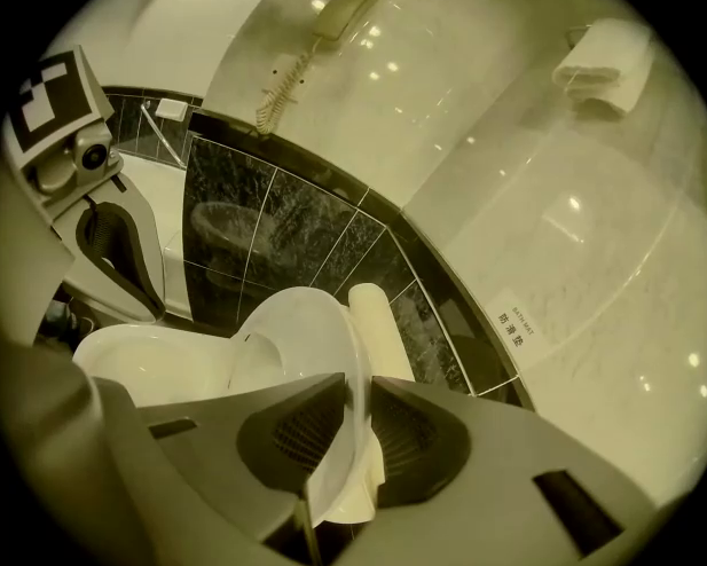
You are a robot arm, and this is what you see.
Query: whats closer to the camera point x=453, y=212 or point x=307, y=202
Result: point x=453, y=212
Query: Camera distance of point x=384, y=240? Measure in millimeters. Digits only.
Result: 501
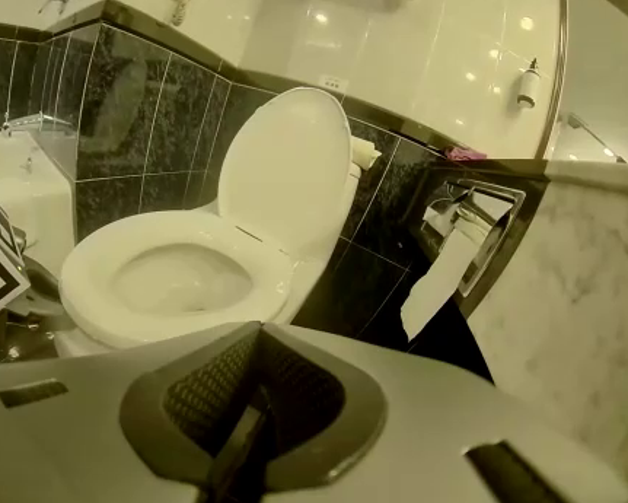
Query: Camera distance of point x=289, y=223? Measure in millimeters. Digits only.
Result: 582
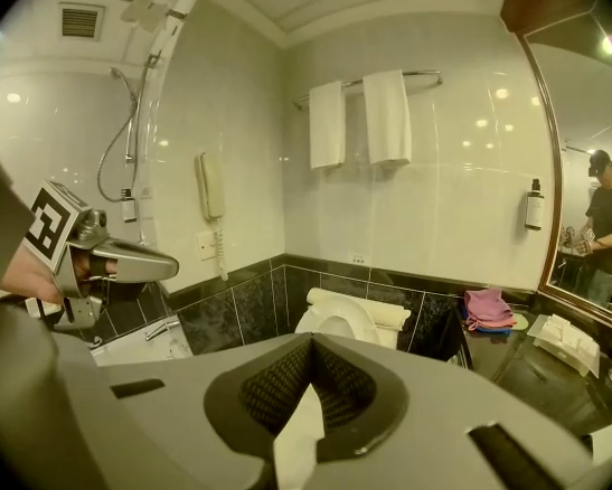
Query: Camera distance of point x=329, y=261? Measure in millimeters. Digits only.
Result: 773
